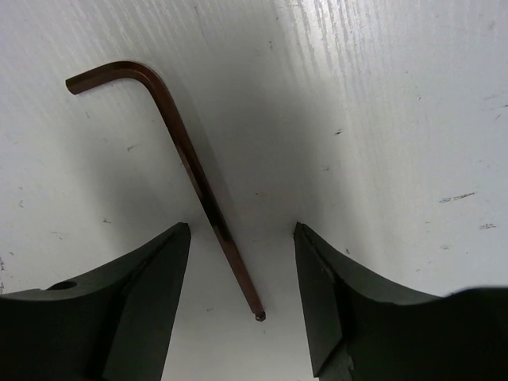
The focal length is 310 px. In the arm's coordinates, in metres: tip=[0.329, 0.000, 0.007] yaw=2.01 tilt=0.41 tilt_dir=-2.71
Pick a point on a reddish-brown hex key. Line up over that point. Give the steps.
Reddish-brown hex key: pixel (103, 75)
Going straight down, the gripper lands at: (241, 229)
Offset right in the picture ≈ -0.050 m
Offset up in the picture ≈ 0.071 m
Picture right, in the arm's axes = (cos(yaw), sin(yaw)) = (cos(2.01), sin(2.01)) = (-0.425, 0.905)
Picture up, in the arm's axes = (-sin(yaw), cos(yaw)) = (-0.905, -0.425)
Move = offset right * picture right + offset up * picture up = -0.050 * (-0.425, 0.905) + 0.071 * (-0.905, -0.425) = (-0.043, -0.075) m
Goal = tip + move = (0.329, 0.000) + (-0.043, -0.075) = (0.286, -0.075) m
Length of the move = sqrt((-0.043)^2 + (-0.075)^2) = 0.086 m
Lined up already (within 0.02 m)? 0.086 >= 0.02, so no
